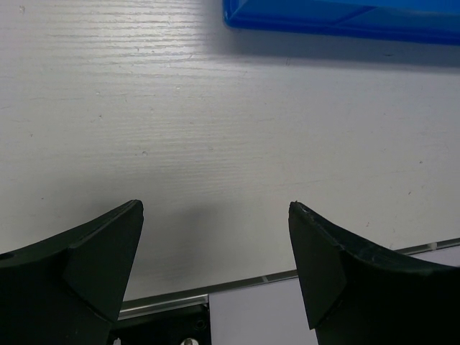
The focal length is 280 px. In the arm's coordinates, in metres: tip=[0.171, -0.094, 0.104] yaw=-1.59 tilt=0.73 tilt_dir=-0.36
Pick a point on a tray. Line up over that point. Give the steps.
Tray: at (338, 14)
Spot straight below the gripper: (187, 172)
Error right in the image ≈ 0.099 m
Error up in the image ≈ 0.115 m
Image right, in the arm's axes = (cos(yaw), sin(yaw)) = (cos(-1.59), sin(-1.59)) = (-0.019, -1.000)
Image up, in the arm's axes = (-sin(yaw), cos(yaw)) = (1.000, -0.019)
Move = error right × image right + error up × image up = 0.099 × (-0.019, -1.000) + 0.115 × (1.000, -0.019) = (0.113, -0.101) m
Goal = tip + move = (0.171, -0.094) + (0.113, -0.101) = (0.284, -0.195) m
Length of the move = √(0.113² + (-0.101)²) = 0.152 m
Lined up before moving (within 0.02 m)? 0.152 ≥ 0.02, so no
